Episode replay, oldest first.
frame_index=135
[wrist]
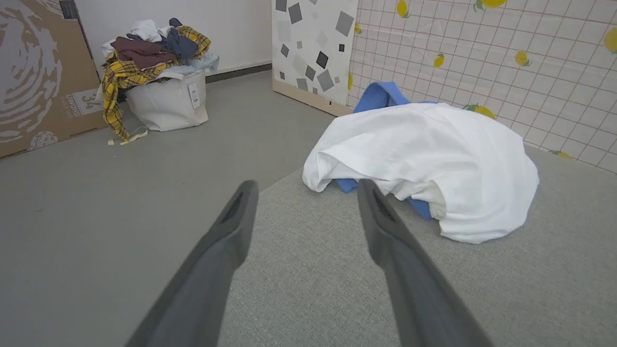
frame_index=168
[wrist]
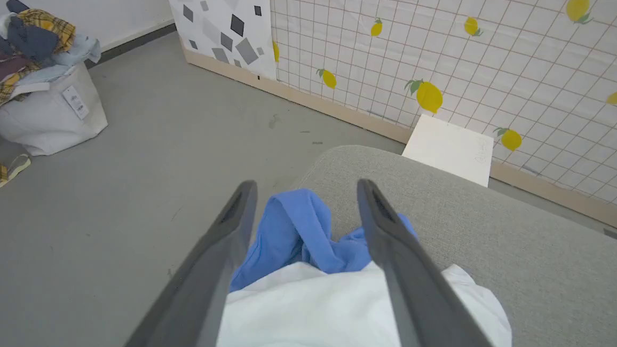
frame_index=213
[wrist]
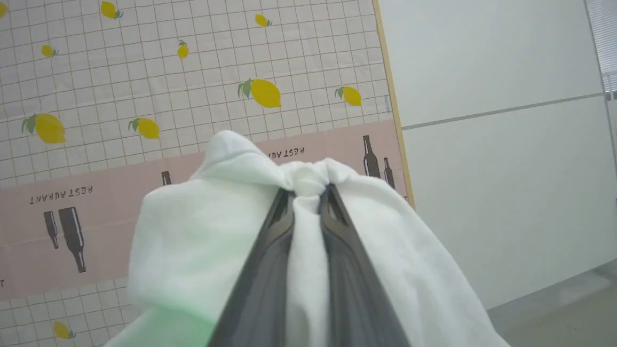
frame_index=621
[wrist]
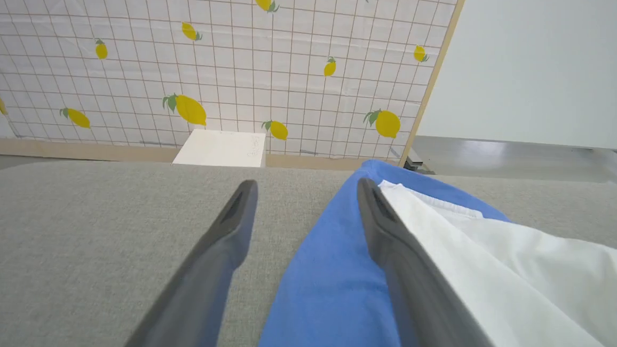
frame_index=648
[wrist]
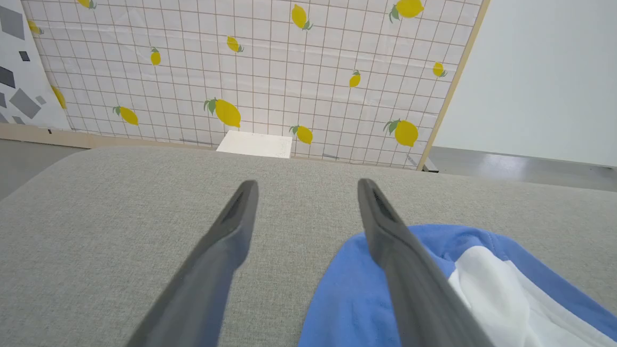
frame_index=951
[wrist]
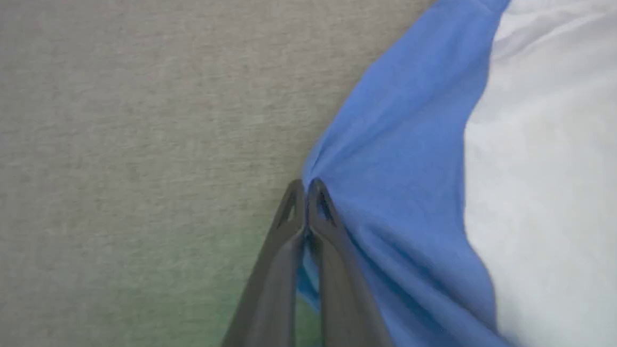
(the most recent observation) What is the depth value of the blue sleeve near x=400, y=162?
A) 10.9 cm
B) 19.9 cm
A) 10.9 cm
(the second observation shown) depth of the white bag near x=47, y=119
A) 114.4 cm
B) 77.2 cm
B) 77.2 cm
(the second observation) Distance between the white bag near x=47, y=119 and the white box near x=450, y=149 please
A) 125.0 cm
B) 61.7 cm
A) 125.0 cm
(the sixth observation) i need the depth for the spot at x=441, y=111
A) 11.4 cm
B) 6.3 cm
A) 11.4 cm
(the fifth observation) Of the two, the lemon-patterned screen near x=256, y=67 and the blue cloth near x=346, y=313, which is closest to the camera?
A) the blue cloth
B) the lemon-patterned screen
A) the blue cloth
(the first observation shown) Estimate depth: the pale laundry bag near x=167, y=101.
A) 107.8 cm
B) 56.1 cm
A) 107.8 cm
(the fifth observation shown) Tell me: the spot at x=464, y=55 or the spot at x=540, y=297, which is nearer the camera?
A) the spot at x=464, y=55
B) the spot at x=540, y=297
B) the spot at x=540, y=297
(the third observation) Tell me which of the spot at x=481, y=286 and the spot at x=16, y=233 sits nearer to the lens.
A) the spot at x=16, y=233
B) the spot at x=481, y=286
A) the spot at x=16, y=233
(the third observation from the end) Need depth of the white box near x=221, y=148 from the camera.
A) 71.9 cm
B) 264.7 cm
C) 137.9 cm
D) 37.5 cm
A) 71.9 cm
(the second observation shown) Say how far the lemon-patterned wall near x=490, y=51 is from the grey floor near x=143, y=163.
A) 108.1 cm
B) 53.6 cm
A) 108.1 cm
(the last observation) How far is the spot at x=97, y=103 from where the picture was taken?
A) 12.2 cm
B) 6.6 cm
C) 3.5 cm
A) 12.2 cm
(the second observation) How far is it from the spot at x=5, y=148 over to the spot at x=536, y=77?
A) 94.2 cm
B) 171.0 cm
B) 171.0 cm
